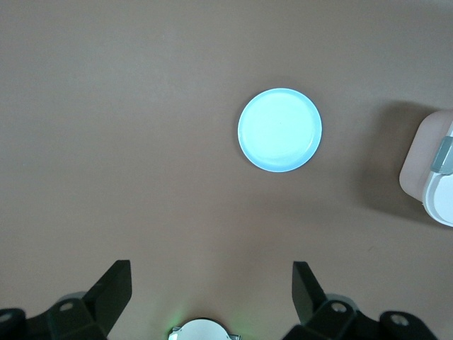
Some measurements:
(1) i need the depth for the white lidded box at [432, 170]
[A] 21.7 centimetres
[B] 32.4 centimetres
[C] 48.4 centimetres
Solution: C
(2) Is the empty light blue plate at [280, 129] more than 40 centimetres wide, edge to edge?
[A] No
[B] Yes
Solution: A
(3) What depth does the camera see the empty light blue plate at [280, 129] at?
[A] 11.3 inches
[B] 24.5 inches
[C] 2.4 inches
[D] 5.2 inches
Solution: B
